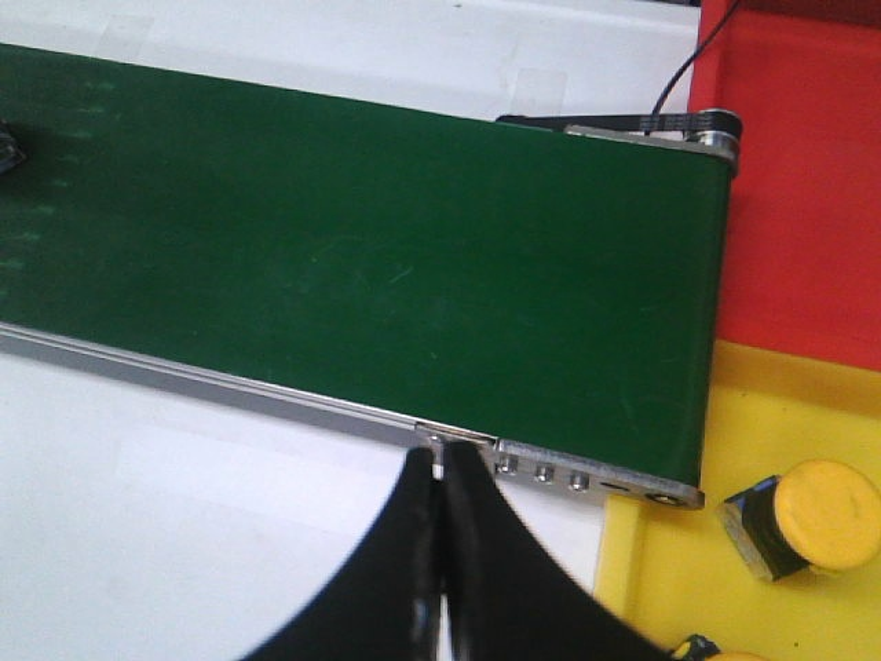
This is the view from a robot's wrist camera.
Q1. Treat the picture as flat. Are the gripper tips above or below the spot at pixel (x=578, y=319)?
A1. Below

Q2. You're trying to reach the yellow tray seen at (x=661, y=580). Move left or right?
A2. right

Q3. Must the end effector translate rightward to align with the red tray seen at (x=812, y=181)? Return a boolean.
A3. True

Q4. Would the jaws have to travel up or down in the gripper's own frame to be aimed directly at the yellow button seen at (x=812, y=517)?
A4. down

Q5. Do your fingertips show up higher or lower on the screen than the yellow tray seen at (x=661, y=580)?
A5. Higher

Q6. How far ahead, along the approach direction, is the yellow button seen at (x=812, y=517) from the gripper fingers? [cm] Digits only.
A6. 10.5

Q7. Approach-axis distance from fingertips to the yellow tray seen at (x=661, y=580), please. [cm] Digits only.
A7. 14.8

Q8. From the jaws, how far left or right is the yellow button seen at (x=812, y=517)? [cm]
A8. right by 13.0

